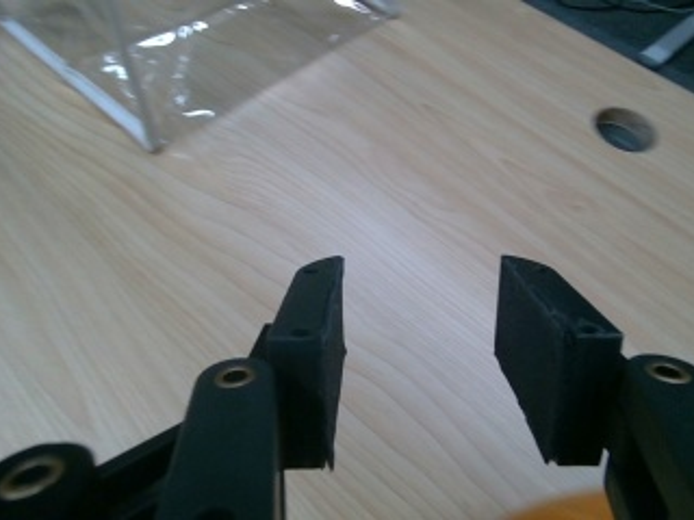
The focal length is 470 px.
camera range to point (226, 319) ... 0.27 m
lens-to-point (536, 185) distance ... 0.32 m
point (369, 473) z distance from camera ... 0.22 m
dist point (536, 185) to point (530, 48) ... 0.16 m
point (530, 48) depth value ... 0.40 m
